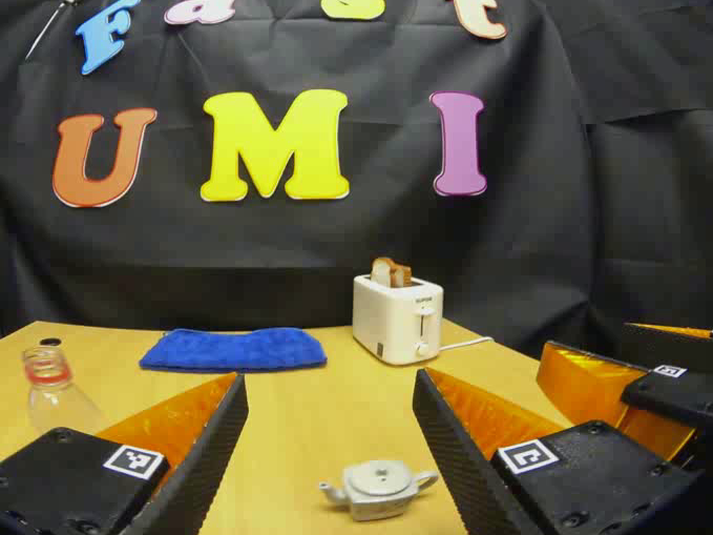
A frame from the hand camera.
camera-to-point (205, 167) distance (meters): 0.665
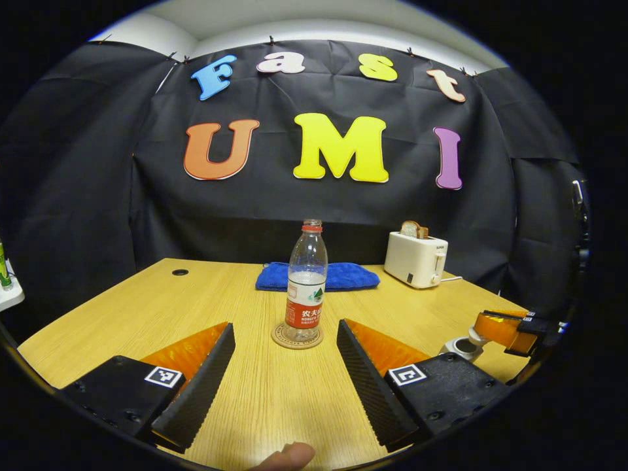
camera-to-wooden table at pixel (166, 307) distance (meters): 0.330
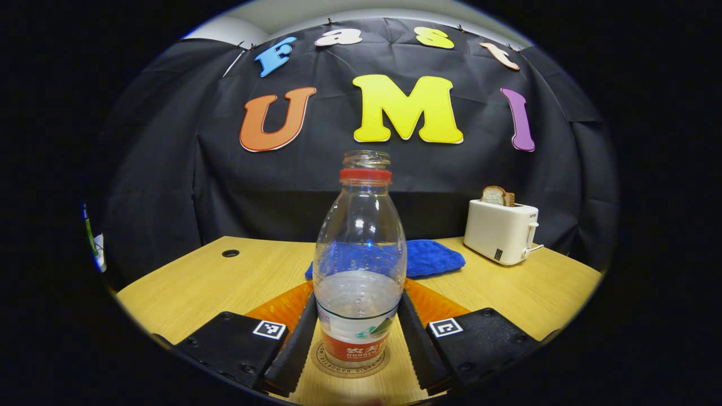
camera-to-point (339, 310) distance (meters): 0.084
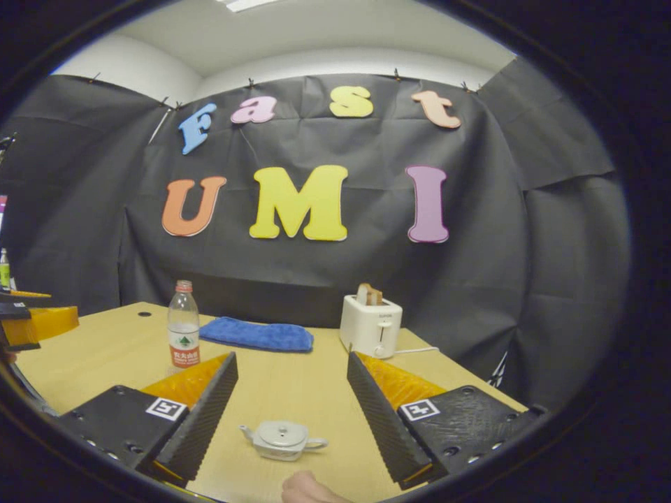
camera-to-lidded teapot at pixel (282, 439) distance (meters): 0.157
